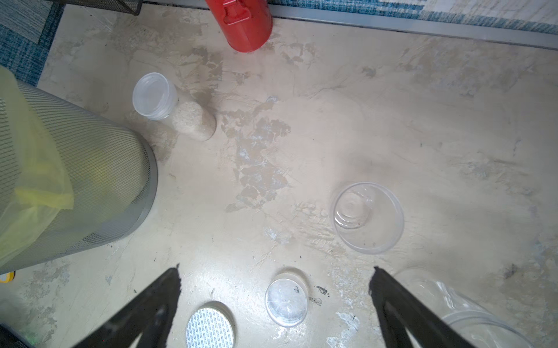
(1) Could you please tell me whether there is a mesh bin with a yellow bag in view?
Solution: Yes, there is a mesh bin with a yellow bag on the left.
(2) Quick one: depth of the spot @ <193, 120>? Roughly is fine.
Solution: 30 cm
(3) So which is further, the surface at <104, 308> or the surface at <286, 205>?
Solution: The surface at <104, 308>
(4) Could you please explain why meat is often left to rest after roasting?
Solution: Resting helps the meat keep more of its juices when it is sliced.
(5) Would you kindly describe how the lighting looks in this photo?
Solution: Fairly bright, with a soft glare.
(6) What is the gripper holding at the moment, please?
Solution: Nothing that can be seen.
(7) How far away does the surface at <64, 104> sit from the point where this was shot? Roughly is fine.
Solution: 26 cm
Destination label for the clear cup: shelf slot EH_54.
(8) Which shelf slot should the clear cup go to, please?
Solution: Shelf slot EH_54.
